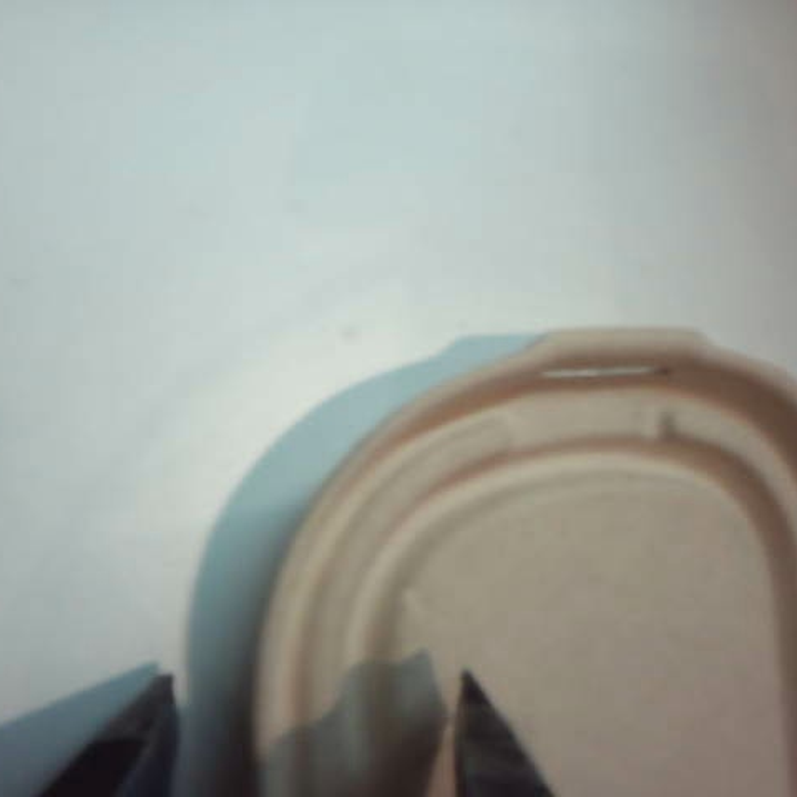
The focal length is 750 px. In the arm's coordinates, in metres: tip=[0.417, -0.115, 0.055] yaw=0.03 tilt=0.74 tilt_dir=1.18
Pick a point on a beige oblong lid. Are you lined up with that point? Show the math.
Beige oblong lid: pixel (610, 523)
Going straight down, the gripper lands at: (292, 681)
Error right in the image ≈ 0.056 m
Error up in the image ≈ 0.023 m
Image right, in the arm's axes = (cos(yaw), sin(yaw)) = (cos(0.03), sin(0.03)) = (1.000, 0.030)
Image up, in the arm's axes = (-sin(yaw), cos(yaw)) = (-0.030, 1.000)
Move = error right × image right + error up × image up = 0.056 × (1.000, 0.030) + 0.023 × (-0.030, 1.000) = (0.055, 0.025) m
Target = tip + move = (0.417, -0.115) + (0.055, 0.025) = (0.472, -0.090) m
Length of the move = √(0.055² + 0.025²) = 0.060 m
Lined up (within 0.02 m)? 0.060 ≥ 0.02, so no
